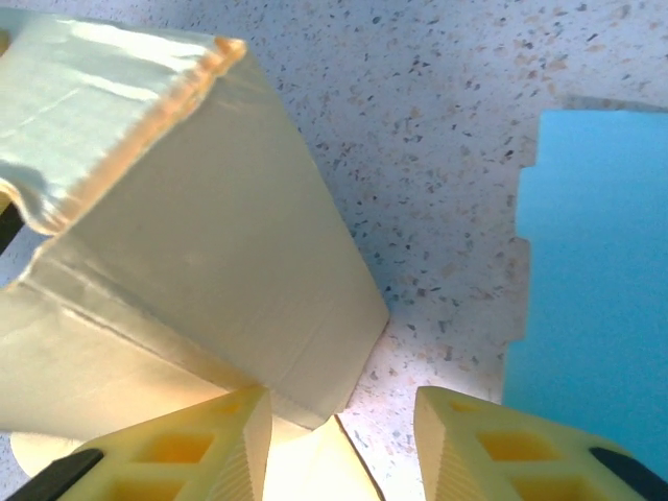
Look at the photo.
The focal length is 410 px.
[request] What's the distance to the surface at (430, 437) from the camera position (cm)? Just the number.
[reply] 8.0
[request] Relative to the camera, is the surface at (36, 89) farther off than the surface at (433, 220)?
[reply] no
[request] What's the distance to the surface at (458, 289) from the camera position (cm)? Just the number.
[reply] 12.7
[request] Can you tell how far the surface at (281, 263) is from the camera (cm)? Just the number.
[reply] 8.6
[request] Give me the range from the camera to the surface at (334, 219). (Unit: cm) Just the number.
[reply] 9.6
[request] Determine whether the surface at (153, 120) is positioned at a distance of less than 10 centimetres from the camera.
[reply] yes
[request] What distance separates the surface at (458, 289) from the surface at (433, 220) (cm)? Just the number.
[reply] 2.4
